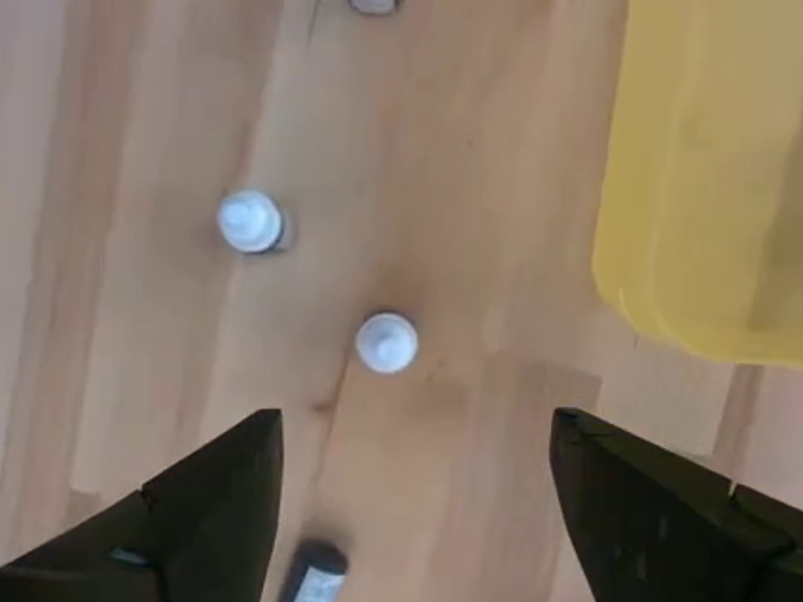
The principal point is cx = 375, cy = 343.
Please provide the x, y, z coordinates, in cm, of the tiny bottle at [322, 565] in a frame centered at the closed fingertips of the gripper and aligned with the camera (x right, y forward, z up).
[-2.6, 9.9, -5.8]
